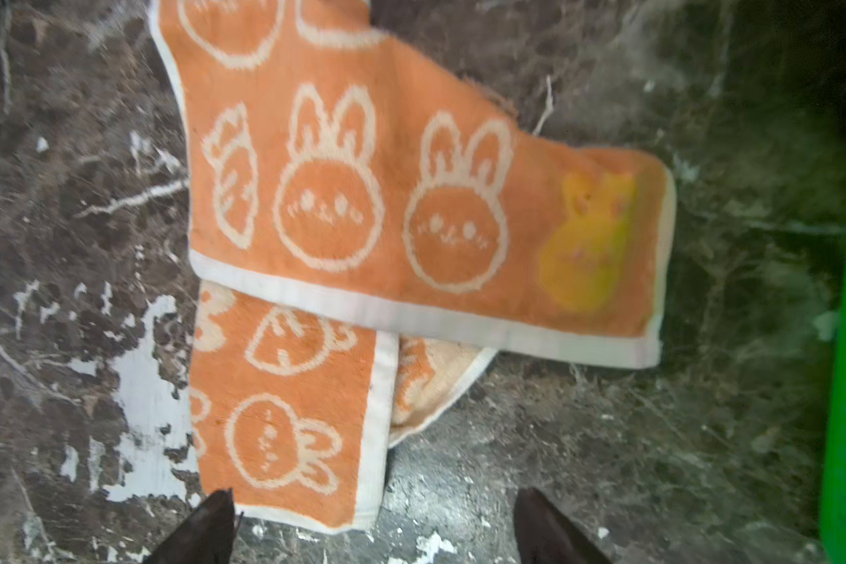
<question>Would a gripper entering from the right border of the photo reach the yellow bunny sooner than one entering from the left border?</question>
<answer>Yes.</answer>
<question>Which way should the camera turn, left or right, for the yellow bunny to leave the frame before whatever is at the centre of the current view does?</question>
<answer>Left.</answer>
